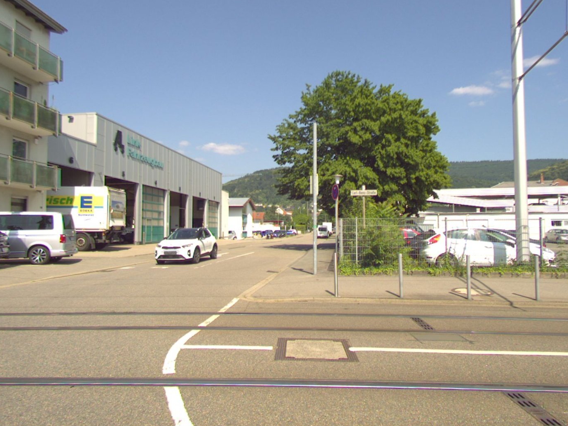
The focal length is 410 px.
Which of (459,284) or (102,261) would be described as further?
(102,261)

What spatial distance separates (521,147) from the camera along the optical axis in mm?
11663

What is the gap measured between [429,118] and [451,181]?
454 centimetres

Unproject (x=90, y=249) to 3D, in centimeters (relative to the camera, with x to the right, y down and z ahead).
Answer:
(-1091, 200, 2323)

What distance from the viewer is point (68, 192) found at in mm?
23284

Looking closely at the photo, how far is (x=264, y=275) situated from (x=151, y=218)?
2380cm

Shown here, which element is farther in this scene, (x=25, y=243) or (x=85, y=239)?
(x=85, y=239)

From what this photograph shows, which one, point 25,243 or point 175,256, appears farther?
point 175,256

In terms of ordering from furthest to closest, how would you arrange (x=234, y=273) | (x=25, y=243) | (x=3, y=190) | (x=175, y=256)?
(x=3, y=190), (x=175, y=256), (x=25, y=243), (x=234, y=273)

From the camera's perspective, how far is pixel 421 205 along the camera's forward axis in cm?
2847

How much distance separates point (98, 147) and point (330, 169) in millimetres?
15263

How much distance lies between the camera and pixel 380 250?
12.0 metres

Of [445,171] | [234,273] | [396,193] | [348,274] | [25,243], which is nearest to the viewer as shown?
[348,274]

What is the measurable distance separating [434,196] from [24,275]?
25.2m

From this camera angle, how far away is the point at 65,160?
23641 mm

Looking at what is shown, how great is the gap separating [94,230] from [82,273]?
33.0ft

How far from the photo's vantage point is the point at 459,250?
12723 mm

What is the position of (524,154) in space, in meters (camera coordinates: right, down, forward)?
(6.80, -1.60, 11.59)

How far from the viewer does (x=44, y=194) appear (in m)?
21.6

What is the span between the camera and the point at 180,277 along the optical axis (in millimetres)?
12920

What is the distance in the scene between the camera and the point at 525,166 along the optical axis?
38.1 ft

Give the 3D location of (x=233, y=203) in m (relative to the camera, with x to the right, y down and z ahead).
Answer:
(-8.41, -1.58, 68.40)

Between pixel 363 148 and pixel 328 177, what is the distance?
2.84m
